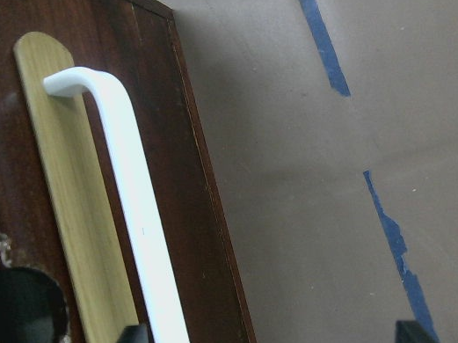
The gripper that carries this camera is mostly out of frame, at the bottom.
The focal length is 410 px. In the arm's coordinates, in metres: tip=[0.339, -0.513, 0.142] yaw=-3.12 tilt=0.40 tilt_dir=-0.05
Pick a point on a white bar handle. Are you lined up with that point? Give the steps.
White bar handle: pixel (131, 222)
Spot straight below the gripper: (333, 253)
Offset right in the picture ≈ -0.047 m
Offset up in the picture ≈ 0.046 m
Picture right, in the arm's axes = (cos(yaw), sin(yaw)) = (cos(-3.12), sin(-3.12)) = (-1.000, -0.022)
Picture up, in the arm's axes = (-sin(yaw), cos(yaw)) = (0.022, -1.000)
Move = offset right * picture right + offset up * picture up = -0.047 * (-1.000, -0.022) + 0.046 * (0.022, -1.000) = (0.048, -0.045) m
Target = tip + move = (0.339, -0.513) + (0.048, -0.045) = (0.387, -0.558) m
Distance to move = sqrt(0.048^2 + (-0.045)^2) = 0.066 m
Lined up (within 0.02 m)? 0.066 >= 0.02, so no
